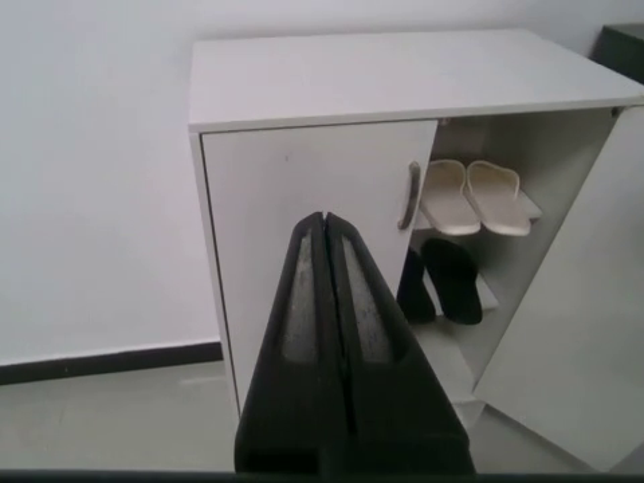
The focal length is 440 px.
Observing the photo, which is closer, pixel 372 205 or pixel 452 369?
pixel 372 205

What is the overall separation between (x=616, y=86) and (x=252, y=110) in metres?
0.385

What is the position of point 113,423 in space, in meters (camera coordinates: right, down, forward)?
(-0.446, 0.389, 0.905)

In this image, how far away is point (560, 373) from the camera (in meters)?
0.740

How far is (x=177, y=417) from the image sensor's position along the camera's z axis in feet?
3.039

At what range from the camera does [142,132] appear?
648mm

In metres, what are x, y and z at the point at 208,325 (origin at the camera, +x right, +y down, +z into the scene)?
(-0.251, 0.186, 0.960)

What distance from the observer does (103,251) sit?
770 mm

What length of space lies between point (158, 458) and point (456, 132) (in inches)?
33.39

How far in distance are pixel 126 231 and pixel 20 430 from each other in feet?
1.729

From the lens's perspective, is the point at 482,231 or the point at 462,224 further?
the point at 482,231

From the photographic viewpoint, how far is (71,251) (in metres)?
0.755

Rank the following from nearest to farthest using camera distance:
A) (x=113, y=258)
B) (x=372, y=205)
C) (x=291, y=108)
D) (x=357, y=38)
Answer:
(x=291, y=108) → (x=372, y=205) → (x=357, y=38) → (x=113, y=258)

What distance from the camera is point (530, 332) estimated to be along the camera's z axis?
721mm

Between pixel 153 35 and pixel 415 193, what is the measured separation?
39.9 centimetres

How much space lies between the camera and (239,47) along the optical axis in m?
0.547

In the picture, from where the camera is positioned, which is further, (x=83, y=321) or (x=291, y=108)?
(x=83, y=321)

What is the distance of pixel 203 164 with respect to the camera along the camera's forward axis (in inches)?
15.83

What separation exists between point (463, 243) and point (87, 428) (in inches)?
34.10

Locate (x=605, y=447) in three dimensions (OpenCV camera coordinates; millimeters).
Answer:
(478, 349, 777)

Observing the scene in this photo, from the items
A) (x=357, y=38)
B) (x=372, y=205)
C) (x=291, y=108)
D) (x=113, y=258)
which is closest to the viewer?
(x=291, y=108)

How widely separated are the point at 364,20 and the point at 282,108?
0.298 meters

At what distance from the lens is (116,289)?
83.3 cm
